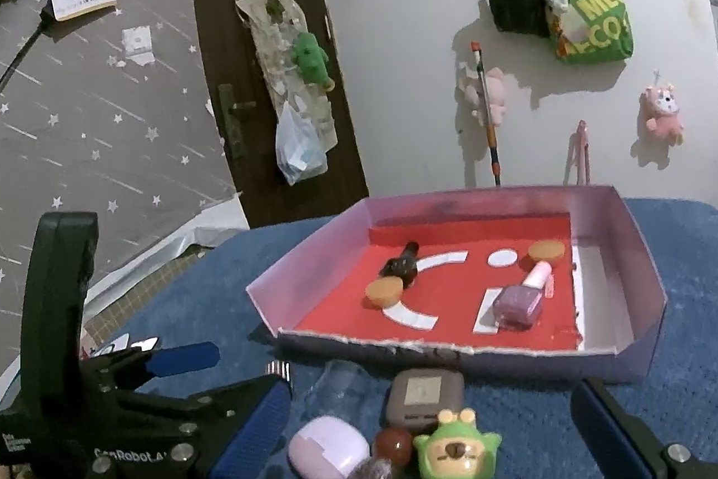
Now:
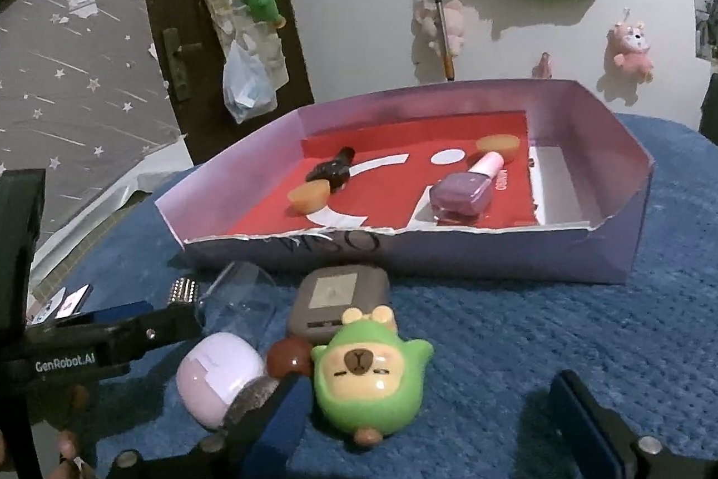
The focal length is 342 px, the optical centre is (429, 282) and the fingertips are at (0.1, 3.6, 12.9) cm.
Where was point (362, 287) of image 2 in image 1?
[446, 389]
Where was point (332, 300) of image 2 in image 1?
[423, 398]
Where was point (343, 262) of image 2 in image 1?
[427, 365]
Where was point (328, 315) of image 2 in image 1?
[421, 410]
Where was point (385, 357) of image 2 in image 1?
[472, 447]
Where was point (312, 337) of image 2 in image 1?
[409, 427]
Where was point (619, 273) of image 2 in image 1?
[638, 377]
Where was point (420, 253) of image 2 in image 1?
[491, 364]
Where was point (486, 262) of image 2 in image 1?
[540, 372]
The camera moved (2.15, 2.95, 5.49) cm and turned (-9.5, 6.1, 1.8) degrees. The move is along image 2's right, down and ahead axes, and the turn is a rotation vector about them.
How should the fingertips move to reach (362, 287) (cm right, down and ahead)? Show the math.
In image 1: (446, 389)
Lens distortion: small
Corrected for the turn = (446, 389) rotated by (9.5, -6.1, -1.8) degrees = (412, 329)
Parallax in x = 412 - 362 = 50 px
Pixels from centre = 412 - 429 = -17 px
Depth = (focal length * move right - pixels from centre * move ahead) / parallax = (342 * 2.15 - (-17) * 5.49) / 50 = (735.3 - (-93.33)) / 50 = 828.63 / 50 = 16.6 cm
Right of the camera = (x - centre x) * depth / focal length = (362 - 429) * 16.6 / 342 = -3.3 cm
Down from the camera = (y - centre y) * depth / focal length = (287 - 282) * 16.6 / 342 = 0.2 cm
From the fingertips = (right, down, depth) - fingertips = (-3.3, 0.2, 16.6) - (0.1, 3.6, 12.9) = (-3.4, -3.4, 3.7) cm
Is that point where the fingertips would close? no
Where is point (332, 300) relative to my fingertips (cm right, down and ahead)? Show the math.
In image 1: (423, 398)
Lens distortion: small
Corrected for the turn = (423, 398) rotated by (9.5, -6.1, -1.8) degrees = (390, 339)
Parallax in x = 390 - 332 = 58 px
Pixels from centre = 390 - 429 = -39 px
Depth = (focal length * move right - pixels from centre * move ahead) / parallax = (342 * 2.15 - (-39) * 5.49) / 58 = (735.3 - (-214.11)) / 58 = 949.41 / 58 = 16.4 cm
Right of the camera ~ -4.8 cm
Down from the camera ~ 0.9 cm
From the fingertips = (right, down, depth) - fingertips = (-4.8, 0.9, 16.4) - (0.1, 3.6, 12.9) = (-4.9, -2.7, 3.5) cm
Is that point where the fingertips would close? no
